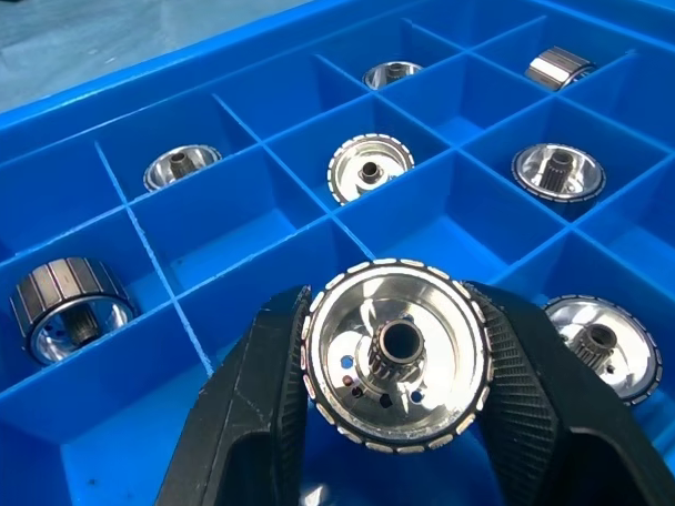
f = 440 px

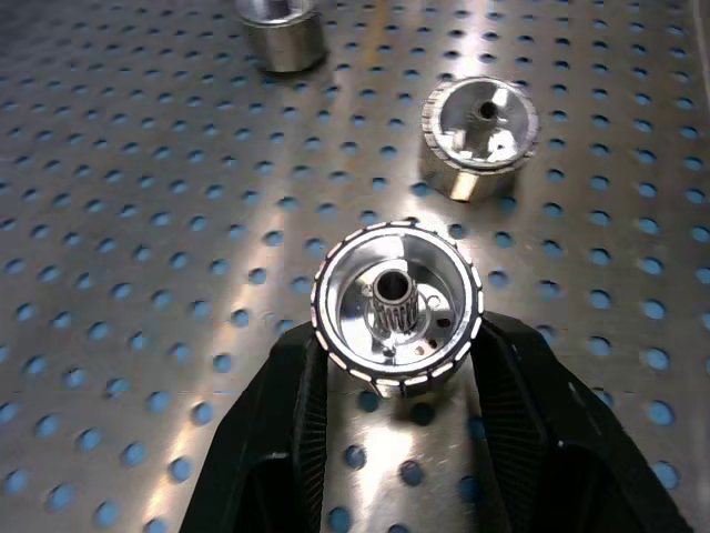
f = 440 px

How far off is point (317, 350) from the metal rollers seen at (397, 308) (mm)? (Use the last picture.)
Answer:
Roughly 20 mm.
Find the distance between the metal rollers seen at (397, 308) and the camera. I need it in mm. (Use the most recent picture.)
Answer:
Roughly 97 mm.
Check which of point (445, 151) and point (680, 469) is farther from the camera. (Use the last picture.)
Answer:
Point (445, 151).
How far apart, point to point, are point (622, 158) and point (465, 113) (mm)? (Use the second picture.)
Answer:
Roughly 61 mm.
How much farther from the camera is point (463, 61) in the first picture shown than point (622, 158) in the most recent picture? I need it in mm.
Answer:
39 mm.
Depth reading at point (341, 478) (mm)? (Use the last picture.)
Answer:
Roughly 110 mm.
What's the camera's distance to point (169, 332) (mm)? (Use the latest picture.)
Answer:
Roughly 136 mm.
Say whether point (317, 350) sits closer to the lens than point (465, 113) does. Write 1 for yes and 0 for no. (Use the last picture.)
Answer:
1
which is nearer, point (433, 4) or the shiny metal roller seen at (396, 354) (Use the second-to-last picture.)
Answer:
The shiny metal roller seen at (396, 354).
